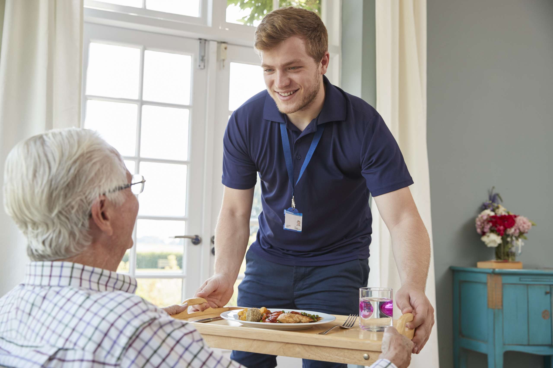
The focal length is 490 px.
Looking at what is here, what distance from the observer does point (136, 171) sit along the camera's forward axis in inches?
113

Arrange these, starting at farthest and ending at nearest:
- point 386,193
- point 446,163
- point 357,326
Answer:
1. point 446,163
2. point 386,193
3. point 357,326

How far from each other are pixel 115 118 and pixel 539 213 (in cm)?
302

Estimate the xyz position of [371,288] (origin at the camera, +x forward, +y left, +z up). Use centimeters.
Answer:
(123, -24, -26)

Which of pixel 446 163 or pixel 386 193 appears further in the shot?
pixel 446 163

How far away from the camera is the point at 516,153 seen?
363cm

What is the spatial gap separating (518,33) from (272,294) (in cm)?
312

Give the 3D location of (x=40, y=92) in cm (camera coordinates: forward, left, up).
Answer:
(235, 112, 44)

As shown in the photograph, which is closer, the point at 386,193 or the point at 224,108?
the point at 386,193

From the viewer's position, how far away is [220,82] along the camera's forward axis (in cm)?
308

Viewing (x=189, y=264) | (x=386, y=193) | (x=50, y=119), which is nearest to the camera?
(x=386, y=193)

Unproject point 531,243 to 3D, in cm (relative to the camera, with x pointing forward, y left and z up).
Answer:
(357, -184, -43)

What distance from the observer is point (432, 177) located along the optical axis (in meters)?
3.38

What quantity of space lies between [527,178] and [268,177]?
2.58m

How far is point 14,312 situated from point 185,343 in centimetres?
30

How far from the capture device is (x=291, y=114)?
6.01 ft

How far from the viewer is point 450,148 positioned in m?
3.46

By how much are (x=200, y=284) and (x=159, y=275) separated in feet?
0.82

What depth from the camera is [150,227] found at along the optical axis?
288 cm

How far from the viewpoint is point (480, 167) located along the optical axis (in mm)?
3512

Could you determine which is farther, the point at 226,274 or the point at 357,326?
the point at 226,274

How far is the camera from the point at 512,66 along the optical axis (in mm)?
3699

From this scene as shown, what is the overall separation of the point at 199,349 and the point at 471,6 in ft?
11.7
